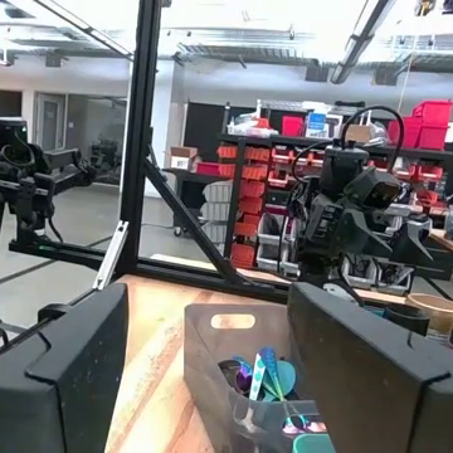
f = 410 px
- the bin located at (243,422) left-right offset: right by 0.045 metres
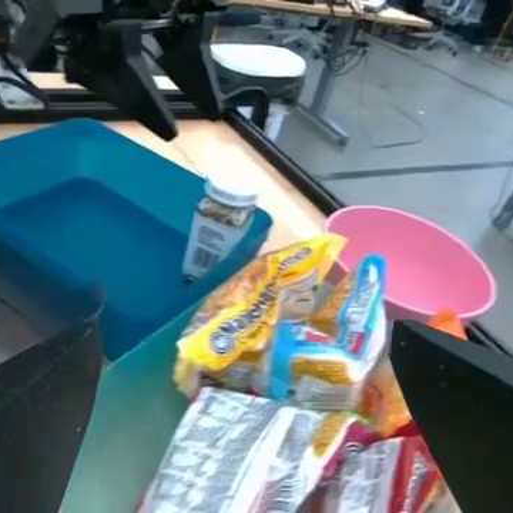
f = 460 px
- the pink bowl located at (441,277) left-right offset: right by 0.213 metres
